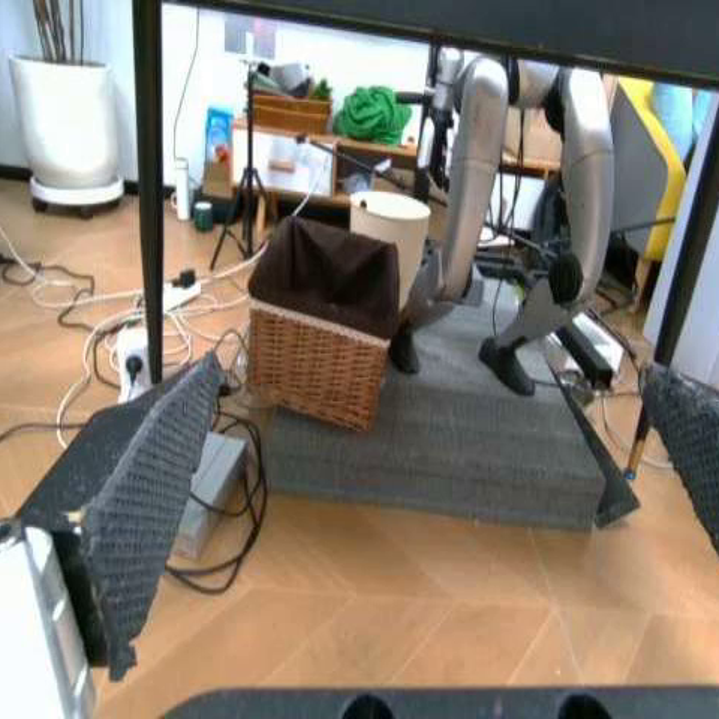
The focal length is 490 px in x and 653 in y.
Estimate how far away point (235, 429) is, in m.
1.250
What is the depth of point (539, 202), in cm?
240.6
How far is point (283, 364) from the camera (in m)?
1.058
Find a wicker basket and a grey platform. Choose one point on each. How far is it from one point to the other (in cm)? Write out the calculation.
Wicker basket: pixel (312, 366), depth ≈ 105.4 cm
Grey platform: pixel (456, 445), depth ≈ 111.4 cm
Gap in the image plane ≈ 35.0 cm
Depth gap = 111.4 - 105.4 = 6.0 cm
Total distance = sqrt(gap in the image plane^2 + depth gap^2) = sqrt(35.0^2 + 6.0^2) = 35.5 cm
